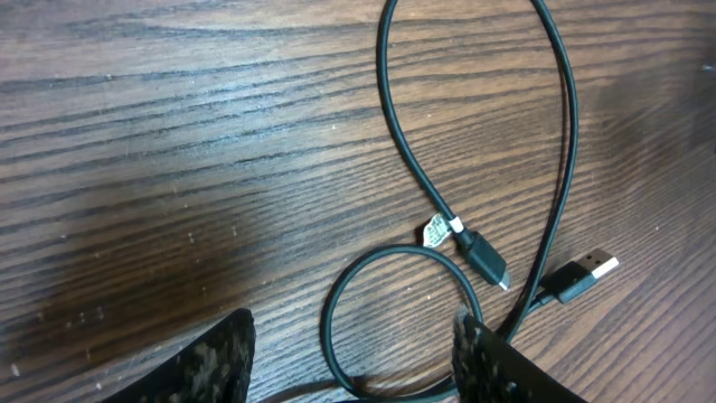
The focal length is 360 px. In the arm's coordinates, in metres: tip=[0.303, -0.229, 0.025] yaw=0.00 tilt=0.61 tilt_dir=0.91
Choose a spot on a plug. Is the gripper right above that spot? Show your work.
Plug: at (481, 255)
Spot straight below the gripper: (316, 299)
Offset right in the picture ≈ 0.066 m
Offset up in the picture ≈ 0.014 m
Picture right, in the arm's axes = (cos(yaw), sin(yaw)) = (cos(0.00), sin(0.00)) = (1.000, 0.000)
Picture up, in the arm's axes = (-sin(yaw), cos(yaw)) = (0.000, 1.000)
Move = offset right × picture right + offset up × picture up = 0.066 × (1.000, 0.000) + 0.014 × (0.000, 1.000) = (0.066, 0.014) m
Target = tip + move = (0.303, -0.229) + (0.066, 0.014) = (0.369, -0.215) m
Length of the move = √(0.066² + 0.014²) = 0.067 m
Lined up (within 0.02 m)? 0.067 ≥ 0.02, so no
